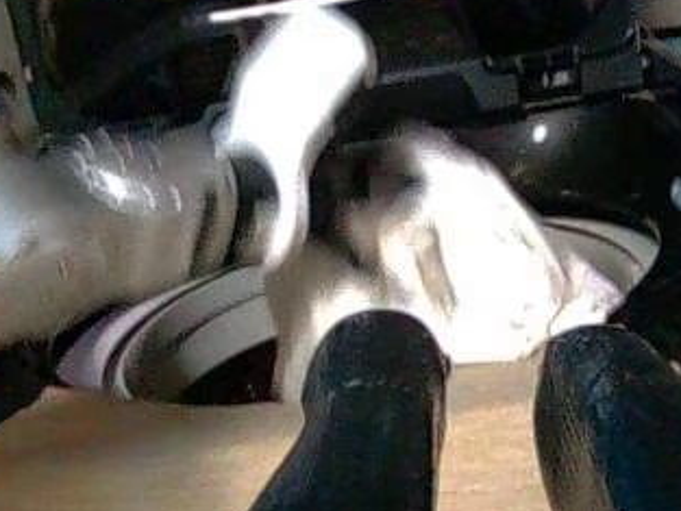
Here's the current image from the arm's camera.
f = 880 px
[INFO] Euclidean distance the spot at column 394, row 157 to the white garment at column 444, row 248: 0.06 m
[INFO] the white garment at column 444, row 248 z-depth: 0.46 m
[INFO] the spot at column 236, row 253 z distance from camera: 0.38 m
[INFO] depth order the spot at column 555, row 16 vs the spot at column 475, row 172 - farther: the spot at column 555, row 16
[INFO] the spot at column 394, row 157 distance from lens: 0.48 m
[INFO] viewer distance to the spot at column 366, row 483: 0.07 m
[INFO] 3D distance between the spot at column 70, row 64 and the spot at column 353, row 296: 0.44 m
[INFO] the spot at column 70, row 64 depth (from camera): 0.77 m
